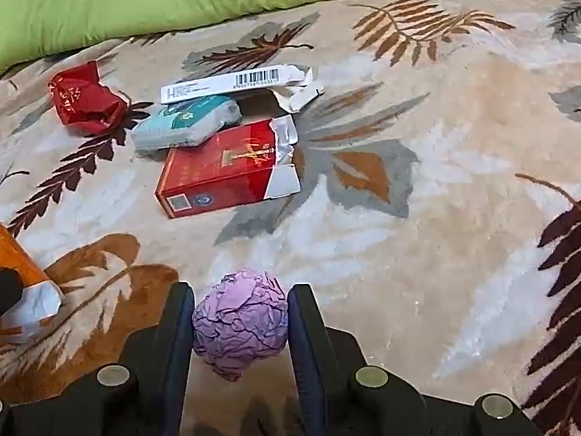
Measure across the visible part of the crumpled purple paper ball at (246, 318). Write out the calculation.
Real span ~ 3.1 cm
Edges: (204, 361), (280, 285)
Span in pixels = sqrt((280 - 204)**2 + (361 - 285)**2) = 107 px
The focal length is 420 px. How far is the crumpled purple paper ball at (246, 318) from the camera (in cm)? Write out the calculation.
Distance = focal length * real span / span in pixels = 420 * 3.1 / 107 = 12.2 cm
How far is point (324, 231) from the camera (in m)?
0.215
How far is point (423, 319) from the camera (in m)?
0.158
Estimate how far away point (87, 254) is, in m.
0.266
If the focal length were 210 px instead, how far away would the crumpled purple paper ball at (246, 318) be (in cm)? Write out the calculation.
Distance = focal length * real span / span in pixels = 210 * 3.1 / 107 = 6.1 cm
